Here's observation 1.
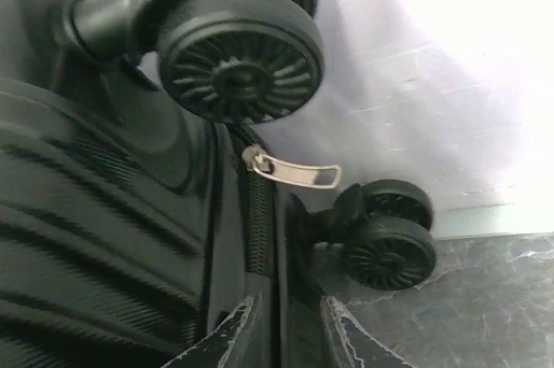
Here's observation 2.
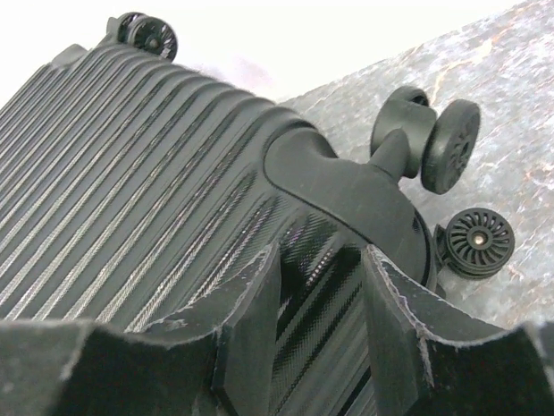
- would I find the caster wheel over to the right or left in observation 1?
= right
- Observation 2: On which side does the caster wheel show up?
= left
